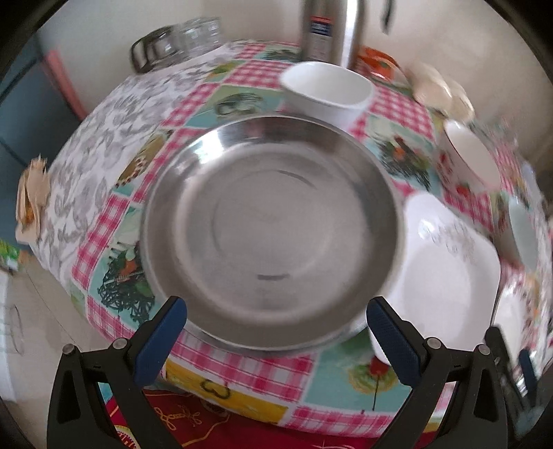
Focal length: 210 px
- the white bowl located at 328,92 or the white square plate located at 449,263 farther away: the white bowl
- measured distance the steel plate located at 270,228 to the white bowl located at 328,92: 9 inches
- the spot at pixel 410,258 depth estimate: 7 inches
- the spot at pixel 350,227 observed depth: 8 inches
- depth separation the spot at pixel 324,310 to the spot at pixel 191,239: 1 inch
